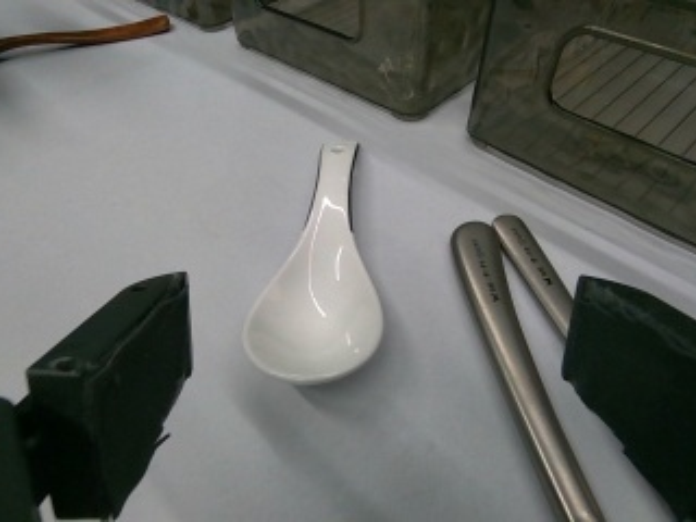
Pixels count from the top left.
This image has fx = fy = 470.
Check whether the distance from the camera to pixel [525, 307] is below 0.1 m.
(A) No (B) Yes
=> A
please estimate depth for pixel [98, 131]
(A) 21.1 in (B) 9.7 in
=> B
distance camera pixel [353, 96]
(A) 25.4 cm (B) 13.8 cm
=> A
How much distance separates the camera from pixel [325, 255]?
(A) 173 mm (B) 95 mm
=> A
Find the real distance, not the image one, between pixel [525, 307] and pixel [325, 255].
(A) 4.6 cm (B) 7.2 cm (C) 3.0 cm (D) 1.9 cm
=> B
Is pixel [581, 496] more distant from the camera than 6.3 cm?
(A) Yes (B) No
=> A
